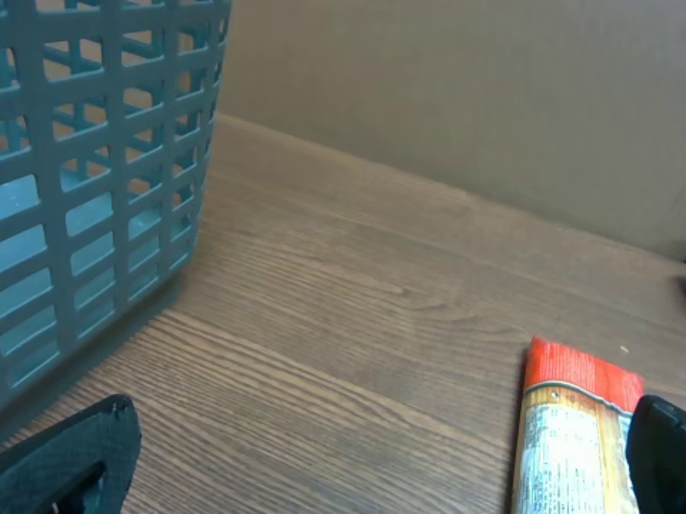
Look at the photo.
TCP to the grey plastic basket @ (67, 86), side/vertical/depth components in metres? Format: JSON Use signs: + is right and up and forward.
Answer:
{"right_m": -0.113, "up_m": 0.055, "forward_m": 0.110}
